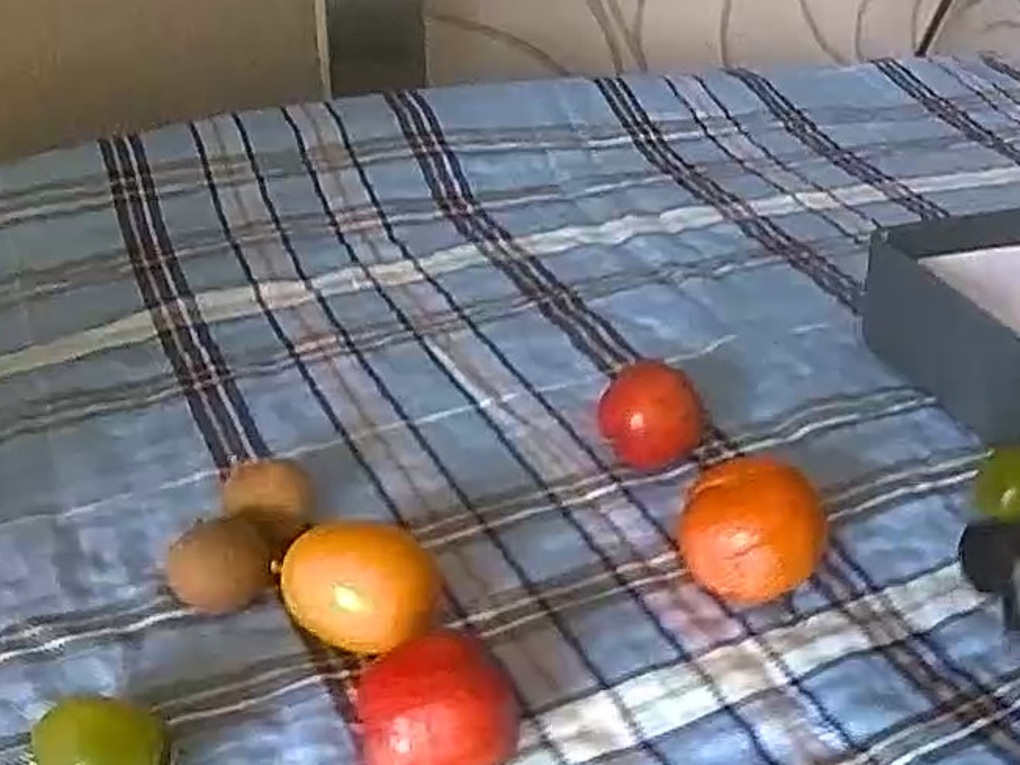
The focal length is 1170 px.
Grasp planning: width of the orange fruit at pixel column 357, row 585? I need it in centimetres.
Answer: I'd say 3.8 cm.
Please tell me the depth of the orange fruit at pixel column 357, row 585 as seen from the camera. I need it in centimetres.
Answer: Roughly 27.1 cm from the viewpoint.
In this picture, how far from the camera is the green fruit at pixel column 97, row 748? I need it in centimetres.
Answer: Its depth is about 23.4 cm.
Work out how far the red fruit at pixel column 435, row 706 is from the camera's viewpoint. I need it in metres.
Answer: Approximately 0.240 m.
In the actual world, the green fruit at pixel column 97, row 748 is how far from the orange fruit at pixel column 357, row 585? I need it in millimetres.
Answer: I'd say 72 mm.
